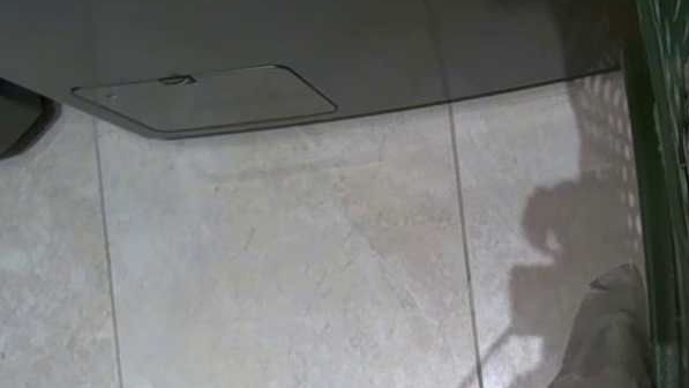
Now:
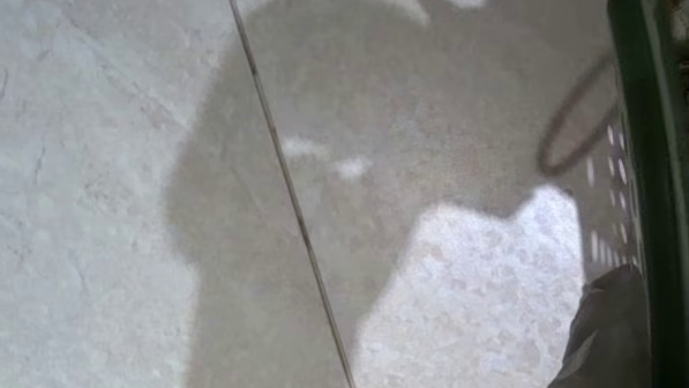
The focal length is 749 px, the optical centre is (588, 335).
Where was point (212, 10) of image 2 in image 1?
[452, 244]
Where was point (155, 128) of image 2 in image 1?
[402, 308]
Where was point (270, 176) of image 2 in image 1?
[466, 340]
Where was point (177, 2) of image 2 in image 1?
[432, 239]
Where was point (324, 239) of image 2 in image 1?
[491, 383]
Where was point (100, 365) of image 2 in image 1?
out of view
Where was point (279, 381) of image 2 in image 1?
out of view
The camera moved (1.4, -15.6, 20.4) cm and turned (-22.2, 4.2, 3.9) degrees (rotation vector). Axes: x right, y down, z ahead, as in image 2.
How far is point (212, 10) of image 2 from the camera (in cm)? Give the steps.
Same point in image 1: (452, 244)
Lens distortion: small
With the camera's turn undone = (452, 244) rotated by (22.2, -4.2, -3.9) degrees = (353, -73)
Shift in x = 353 - 212 = 141 px
Pixels from centre = 353 - 588 = -235 px
Depth = (focal length * move right - pixels from centre * move ahead) / shift = (749 * 1.4 - (-235) * 20.4) / 141 = (1048.6 - (-4794)) / 141 = 5842.6 / 141 = 41.4 cm
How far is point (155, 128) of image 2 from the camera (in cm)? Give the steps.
Same point in image 1: (402, 308)
Lens distortion: small
With the camera's turn undone = (402, 308) rotated by (22.2, -4.2, -3.9) degrees = (309, 10)
Shift in x = 309 - 155 = 154 px
Pixels from centre = 309 - 588 = -279 px
Depth = (focal length * move right - pixels from centre * move ahead) / shift = (749 * 1.4 - (-279) * 20.4) / 154 = (1048.6 - (-5691.6)) / 154 = 6740.2 / 154 = 43.8 cm
